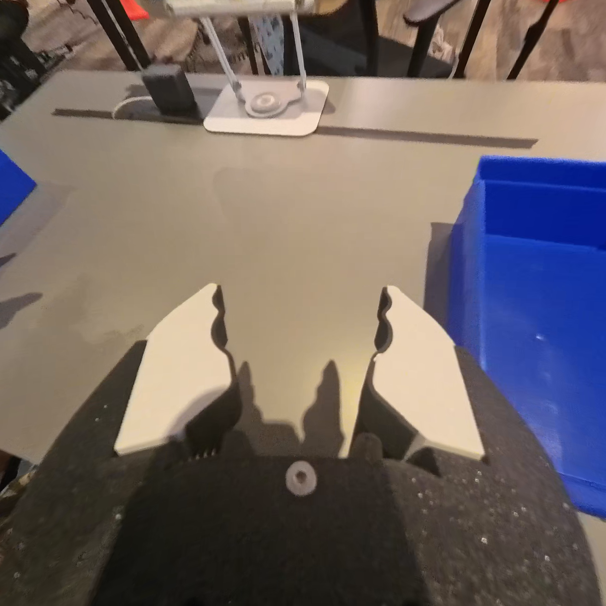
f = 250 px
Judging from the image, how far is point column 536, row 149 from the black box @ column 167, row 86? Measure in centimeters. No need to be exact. Around 65 centimeters.
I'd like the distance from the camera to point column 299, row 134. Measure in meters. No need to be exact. It's 0.45 meters away.
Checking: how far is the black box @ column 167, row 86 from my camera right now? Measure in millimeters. Roughly 491 millimeters.
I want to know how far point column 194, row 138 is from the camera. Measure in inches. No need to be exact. It's about 19 inches away.
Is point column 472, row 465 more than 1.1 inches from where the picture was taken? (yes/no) yes
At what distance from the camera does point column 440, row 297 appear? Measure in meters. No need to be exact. Estimated at 0.31 meters.
